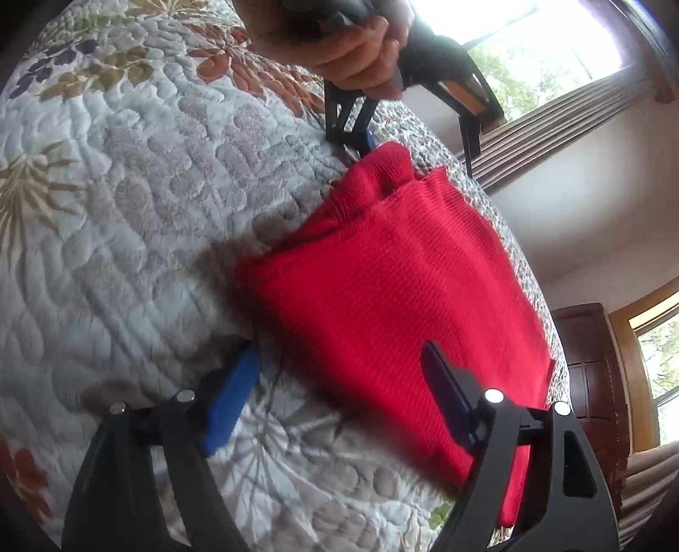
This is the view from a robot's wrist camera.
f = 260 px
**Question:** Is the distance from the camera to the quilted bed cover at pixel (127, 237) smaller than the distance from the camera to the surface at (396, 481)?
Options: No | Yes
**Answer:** Yes

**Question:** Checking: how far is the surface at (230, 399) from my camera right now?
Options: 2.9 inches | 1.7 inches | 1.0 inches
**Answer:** 2.9 inches

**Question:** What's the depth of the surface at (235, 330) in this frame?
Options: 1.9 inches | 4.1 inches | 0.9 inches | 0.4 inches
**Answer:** 4.1 inches

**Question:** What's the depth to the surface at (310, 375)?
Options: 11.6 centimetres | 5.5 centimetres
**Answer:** 11.6 centimetres

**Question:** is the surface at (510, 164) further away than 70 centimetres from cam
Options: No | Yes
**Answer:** Yes

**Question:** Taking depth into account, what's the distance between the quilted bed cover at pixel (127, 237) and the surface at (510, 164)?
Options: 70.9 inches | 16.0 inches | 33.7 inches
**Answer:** 70.9 inches

